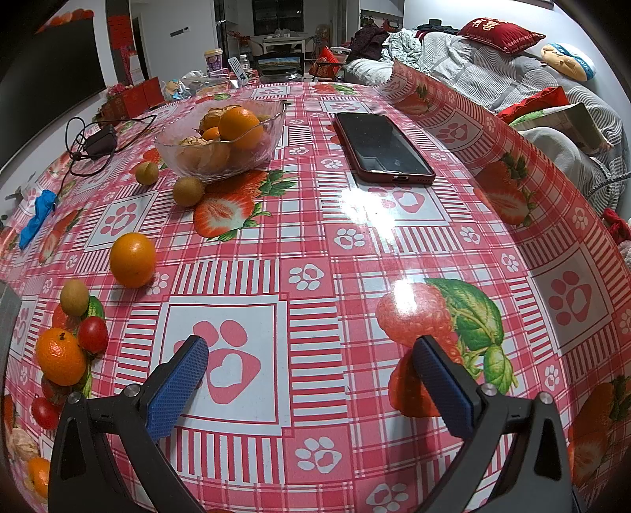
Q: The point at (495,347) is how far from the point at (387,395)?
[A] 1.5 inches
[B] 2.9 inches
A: [B] 2.9 inches
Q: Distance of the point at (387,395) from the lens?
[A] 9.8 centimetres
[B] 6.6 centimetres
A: [A] 9.8 centimetres
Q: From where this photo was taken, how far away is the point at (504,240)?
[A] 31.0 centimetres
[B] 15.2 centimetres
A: [B] 15.2 centimetres
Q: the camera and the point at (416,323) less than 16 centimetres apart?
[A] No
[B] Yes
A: [B] Yes
